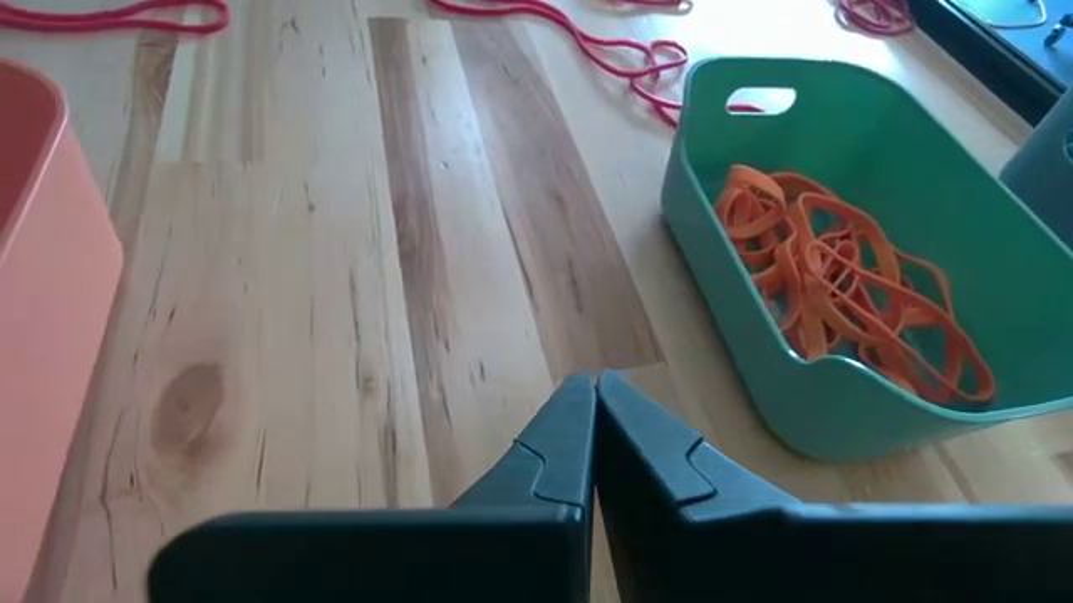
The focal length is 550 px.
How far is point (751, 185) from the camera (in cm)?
21.5
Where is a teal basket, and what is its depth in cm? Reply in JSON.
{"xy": [855, 136], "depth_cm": 23.8}
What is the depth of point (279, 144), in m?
0.226
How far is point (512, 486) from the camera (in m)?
0.062
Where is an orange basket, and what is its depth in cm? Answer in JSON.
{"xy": [61, 252], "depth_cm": 13.4}
